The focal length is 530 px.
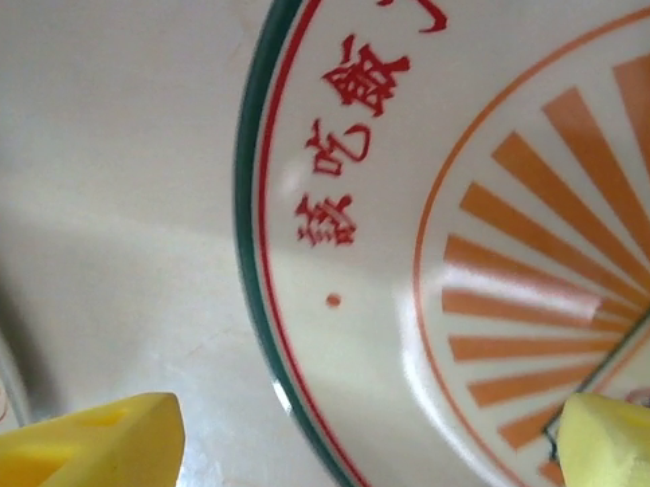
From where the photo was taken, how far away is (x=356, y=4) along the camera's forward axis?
104mm

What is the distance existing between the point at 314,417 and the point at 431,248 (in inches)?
2.83

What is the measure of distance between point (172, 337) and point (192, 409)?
0.03 meters

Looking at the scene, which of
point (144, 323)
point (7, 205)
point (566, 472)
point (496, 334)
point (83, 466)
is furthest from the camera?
point (7, 205)

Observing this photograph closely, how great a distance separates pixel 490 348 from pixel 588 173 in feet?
0.15

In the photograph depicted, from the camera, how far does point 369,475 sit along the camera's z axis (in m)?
0.15

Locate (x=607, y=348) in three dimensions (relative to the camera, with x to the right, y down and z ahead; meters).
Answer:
(0.056, 0.021, 0.101)

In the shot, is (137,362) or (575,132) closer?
(575,132)

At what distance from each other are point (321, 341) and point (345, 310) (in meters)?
0.01

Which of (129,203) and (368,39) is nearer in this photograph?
(368,39)

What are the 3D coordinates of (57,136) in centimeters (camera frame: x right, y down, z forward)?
(-8.7, -3.5, 17.8)

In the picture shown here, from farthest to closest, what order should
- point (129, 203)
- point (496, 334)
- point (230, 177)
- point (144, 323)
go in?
point (144, 323)
point (129, 203)
point (230, 177)
point (496, 334)

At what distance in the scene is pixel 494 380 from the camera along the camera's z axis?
0.12 metres

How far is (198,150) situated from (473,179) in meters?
0.08

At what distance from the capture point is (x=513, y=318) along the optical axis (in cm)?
11.0

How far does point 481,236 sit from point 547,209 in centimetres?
1.5

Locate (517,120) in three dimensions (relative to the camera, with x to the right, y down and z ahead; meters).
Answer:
(0.036, -0.023, 0.095)

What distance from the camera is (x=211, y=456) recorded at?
20.0 centimetres

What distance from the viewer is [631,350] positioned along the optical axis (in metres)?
0.10

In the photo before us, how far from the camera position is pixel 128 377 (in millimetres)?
212

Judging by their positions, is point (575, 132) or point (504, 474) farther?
point (504, 474)

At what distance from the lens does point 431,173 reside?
0.11 meters

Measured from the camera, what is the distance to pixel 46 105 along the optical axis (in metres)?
0.17
